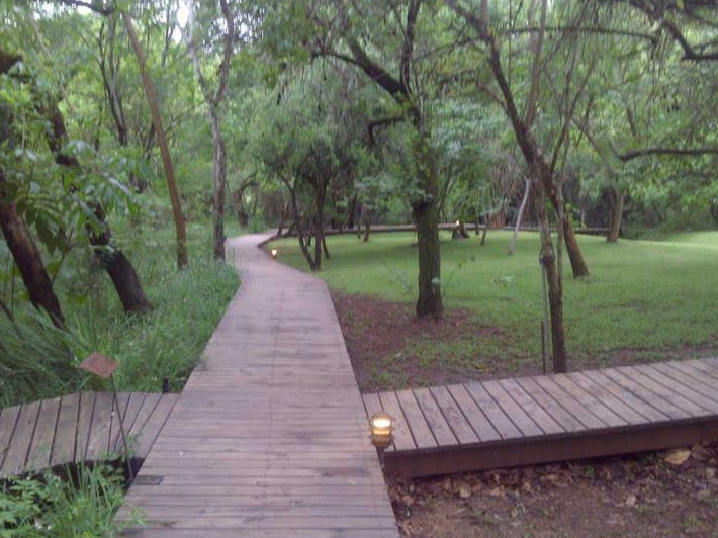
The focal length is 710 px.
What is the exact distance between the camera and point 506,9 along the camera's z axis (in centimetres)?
885

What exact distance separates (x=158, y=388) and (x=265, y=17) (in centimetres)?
386

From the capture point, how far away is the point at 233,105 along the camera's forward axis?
56.8 feet

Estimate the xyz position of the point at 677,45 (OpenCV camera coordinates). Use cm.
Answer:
(425, -300, 951)

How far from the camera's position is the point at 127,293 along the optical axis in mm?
8963

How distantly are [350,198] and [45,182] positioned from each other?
58.5 ft

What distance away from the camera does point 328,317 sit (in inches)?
388

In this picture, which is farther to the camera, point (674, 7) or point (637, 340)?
point (637, 340)

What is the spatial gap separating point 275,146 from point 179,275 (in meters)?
6.21

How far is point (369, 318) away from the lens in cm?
1113

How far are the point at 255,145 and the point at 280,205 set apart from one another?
70.3 ft

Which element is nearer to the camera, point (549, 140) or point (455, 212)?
point (549, 140)

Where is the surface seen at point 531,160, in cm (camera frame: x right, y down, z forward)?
(154, -97, 634)

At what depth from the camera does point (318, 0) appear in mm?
7287

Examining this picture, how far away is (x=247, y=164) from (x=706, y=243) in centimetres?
1643

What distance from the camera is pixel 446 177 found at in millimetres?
19715

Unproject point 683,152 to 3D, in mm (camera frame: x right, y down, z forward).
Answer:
(4635, -1670, 10151)

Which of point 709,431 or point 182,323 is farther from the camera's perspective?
point 182,323

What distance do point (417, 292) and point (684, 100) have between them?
5.83 meters

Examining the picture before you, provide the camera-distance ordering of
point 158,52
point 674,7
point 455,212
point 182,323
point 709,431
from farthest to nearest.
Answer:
point 455,212 → point 158,52 → point 182,323 → point 674,7 → point 709,431

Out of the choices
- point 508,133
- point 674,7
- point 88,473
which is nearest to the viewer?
point 88,473

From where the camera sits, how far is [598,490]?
4.57 meters

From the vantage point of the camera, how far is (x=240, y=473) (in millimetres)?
4044
